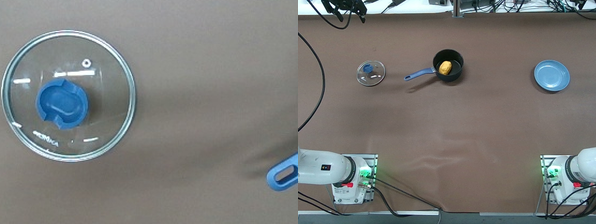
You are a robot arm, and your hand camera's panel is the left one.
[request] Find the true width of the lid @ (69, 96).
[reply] 17.2 cm
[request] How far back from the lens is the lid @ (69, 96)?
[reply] 49.3 cm
